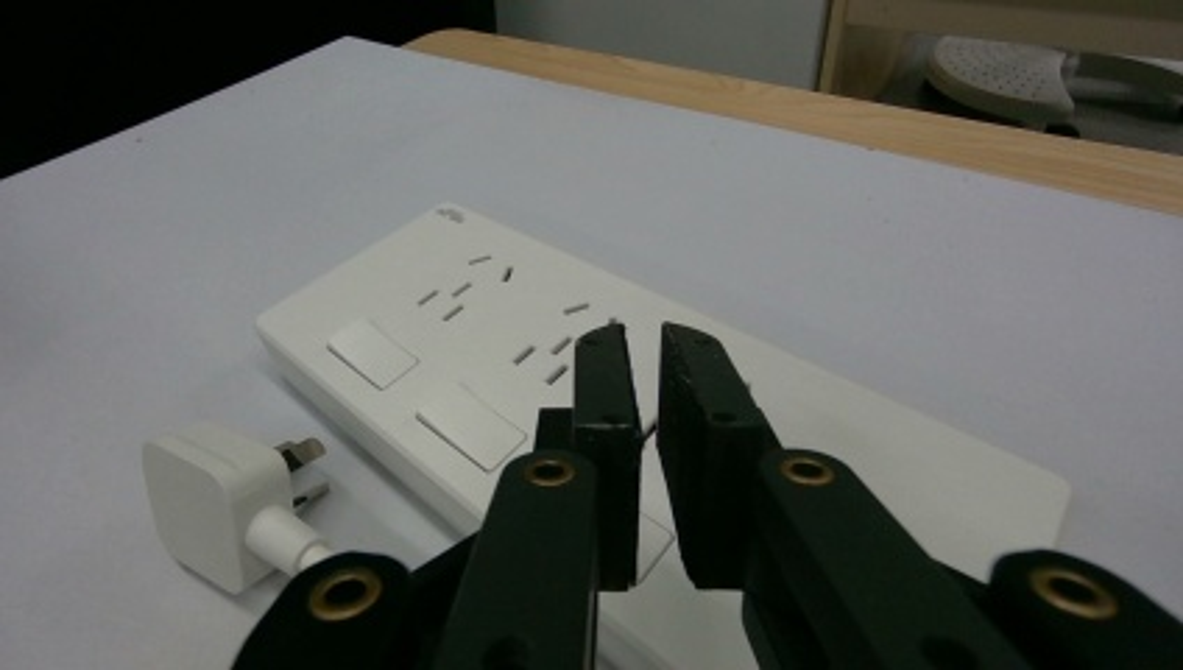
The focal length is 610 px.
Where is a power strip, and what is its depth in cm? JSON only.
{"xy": [419, 341], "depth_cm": 17.9}
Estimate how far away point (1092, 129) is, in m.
1.388
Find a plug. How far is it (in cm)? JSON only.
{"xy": [232, 531], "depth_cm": 13.7}
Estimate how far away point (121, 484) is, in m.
0.182
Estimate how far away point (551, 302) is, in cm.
18.6
